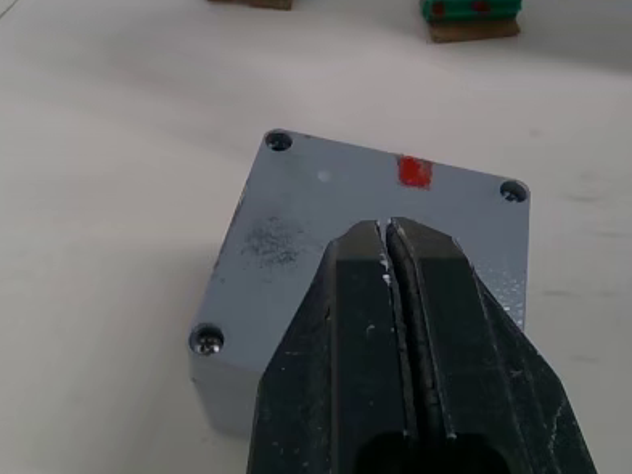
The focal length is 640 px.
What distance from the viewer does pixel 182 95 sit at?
0.25m

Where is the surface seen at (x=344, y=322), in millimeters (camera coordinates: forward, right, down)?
(68, 3, 9)

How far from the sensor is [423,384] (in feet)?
0.21

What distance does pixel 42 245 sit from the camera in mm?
209

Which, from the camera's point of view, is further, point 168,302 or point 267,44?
point 267,44

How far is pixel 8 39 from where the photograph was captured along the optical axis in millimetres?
265

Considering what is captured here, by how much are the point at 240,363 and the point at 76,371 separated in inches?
2.80

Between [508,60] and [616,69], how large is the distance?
0.05 m

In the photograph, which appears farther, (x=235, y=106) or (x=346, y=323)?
(x=235, y=106)

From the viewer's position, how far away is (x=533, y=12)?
29.0 centimetres

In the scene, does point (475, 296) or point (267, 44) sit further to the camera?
point (267, 44)

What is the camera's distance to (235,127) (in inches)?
9.51

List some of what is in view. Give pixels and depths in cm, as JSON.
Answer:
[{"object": "flat grey lid", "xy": [348, 188], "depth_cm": 16.5}]

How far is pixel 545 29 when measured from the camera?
28.4cm

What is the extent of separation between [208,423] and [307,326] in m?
0.12

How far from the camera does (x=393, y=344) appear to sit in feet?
0.21

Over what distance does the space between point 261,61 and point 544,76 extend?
0.400 feet

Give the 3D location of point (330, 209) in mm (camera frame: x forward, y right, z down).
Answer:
(161, 4, -7)
